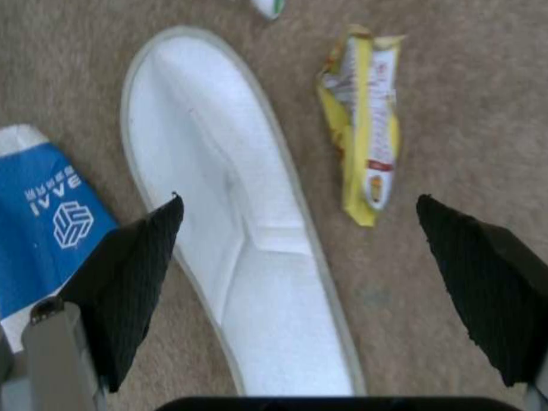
Distance from camera: which is greater, pixel 31,26 or the slipper seen at 242,214? Answer: Pixel 31,26.
What depth does the camera see pixel 327,250 at, in cm? Answer: 20.5 centimeters.
Which is at less depth: pixel 231,207 or pixel 88,172? Answer: Pixel 231,207.
Find the distance between pixel 166,367 and the camera. In cm, please. Answer: 21.5 centimeters.
